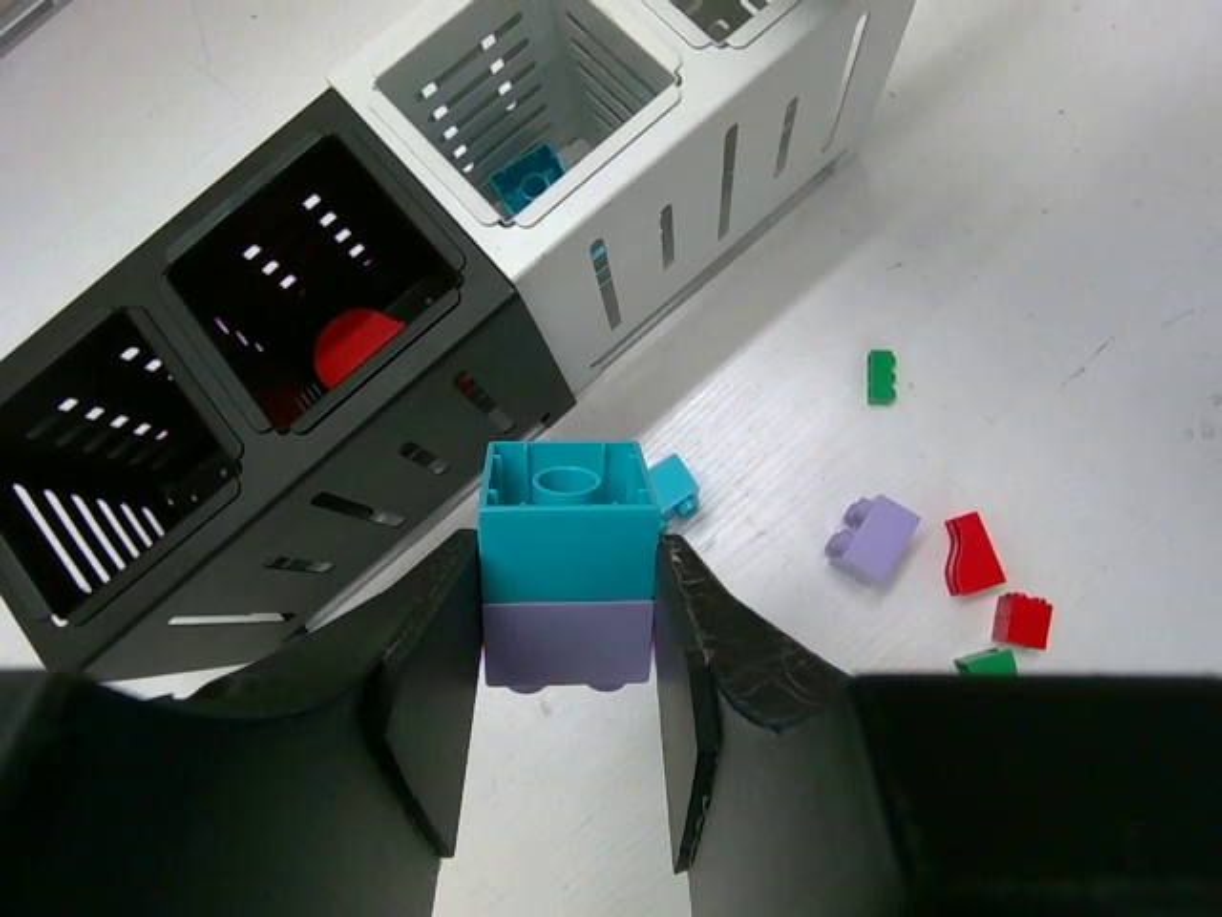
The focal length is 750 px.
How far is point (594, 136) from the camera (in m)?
0.346
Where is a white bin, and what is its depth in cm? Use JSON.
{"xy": [690, 113], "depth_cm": 23.9}
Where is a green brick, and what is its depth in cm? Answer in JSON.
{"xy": [995, 658], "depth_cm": 30.8}
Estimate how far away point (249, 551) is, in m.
0.246
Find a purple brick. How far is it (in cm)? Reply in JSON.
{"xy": [867, 549], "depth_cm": 30.5}
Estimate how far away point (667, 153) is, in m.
0.240
